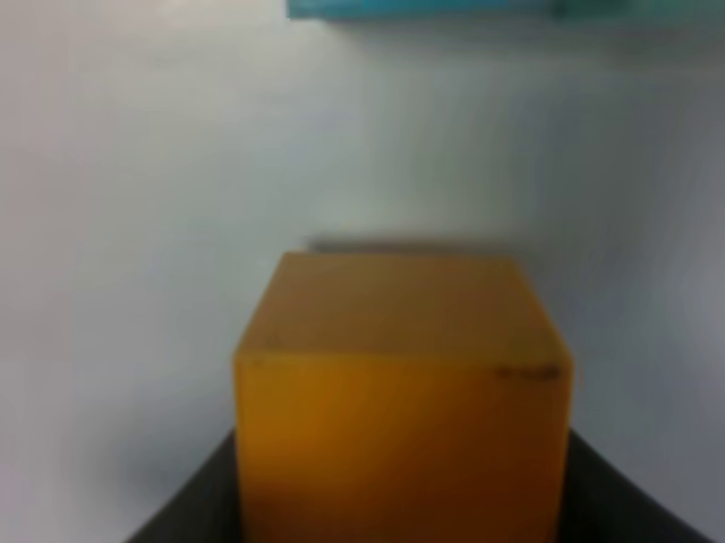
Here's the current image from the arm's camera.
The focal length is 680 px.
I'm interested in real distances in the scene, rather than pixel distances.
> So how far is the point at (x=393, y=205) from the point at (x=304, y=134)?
~0.8 inches
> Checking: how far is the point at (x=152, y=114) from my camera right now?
~4.9 inches
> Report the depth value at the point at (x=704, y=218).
~5.2 inches
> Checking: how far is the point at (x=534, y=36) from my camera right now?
~4.7 inches
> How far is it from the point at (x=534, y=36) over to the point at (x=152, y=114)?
~2.7 inches
